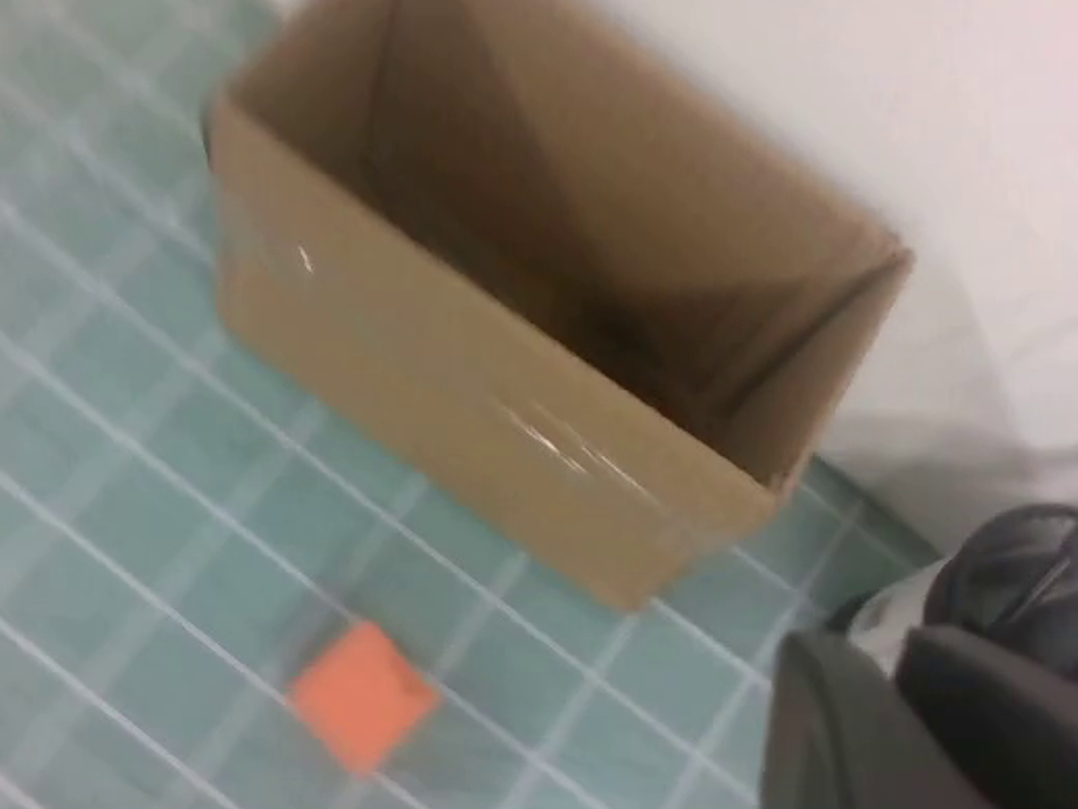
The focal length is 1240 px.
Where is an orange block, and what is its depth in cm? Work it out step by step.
Location: (361, 695)
Opposite edges: (323, 655), (401, 739)
Apparent size = √((401 - 323)² + (739 - 655)²) = 115 px
True size ≈ 3.9 cm
Distance = focal length · true size / apparent size = 1240 · 3.9 / 115 = 42.1 cm
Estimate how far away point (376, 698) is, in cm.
42.3
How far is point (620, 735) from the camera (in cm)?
47.1
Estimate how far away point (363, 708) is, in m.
0.421
